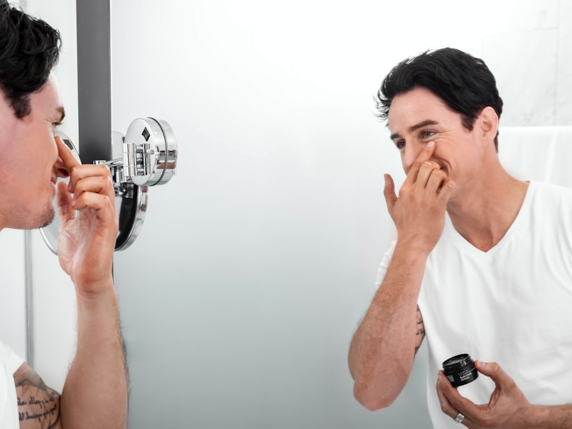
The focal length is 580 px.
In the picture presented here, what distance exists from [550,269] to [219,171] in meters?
0.74

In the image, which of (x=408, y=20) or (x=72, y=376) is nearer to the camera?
(x=72, y=376)

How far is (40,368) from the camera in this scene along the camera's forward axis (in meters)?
1.13

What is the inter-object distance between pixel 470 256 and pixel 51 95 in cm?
80

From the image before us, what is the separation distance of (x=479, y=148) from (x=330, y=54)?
45cm

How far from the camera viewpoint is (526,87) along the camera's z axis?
145cm

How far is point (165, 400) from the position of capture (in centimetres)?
142

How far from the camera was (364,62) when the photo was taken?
1410 millimetres

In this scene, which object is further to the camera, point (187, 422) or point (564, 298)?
point (187, 422)

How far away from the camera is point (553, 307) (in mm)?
1044

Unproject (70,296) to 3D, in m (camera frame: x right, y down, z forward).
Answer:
(-0.43, 0.16, 1.15)

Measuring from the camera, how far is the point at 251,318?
1.43 meters

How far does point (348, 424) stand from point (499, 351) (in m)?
0.51

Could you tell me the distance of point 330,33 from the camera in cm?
140

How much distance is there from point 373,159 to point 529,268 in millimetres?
484

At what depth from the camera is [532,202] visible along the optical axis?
3.67 ft

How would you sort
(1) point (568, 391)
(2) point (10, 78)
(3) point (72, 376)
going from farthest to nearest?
(1) point (568, 391) → (3) point (72, 376) → (2) point (10, 78)

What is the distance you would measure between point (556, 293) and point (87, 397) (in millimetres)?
801

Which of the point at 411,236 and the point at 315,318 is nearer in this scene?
the point at 411,236

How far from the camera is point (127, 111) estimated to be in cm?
135

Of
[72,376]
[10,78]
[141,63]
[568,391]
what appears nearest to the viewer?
[10,78]

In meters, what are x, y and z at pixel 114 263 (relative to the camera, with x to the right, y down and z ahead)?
(-0.41, 0.12, 1.39)

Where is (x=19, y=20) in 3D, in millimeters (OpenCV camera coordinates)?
(-306, -223, 658)
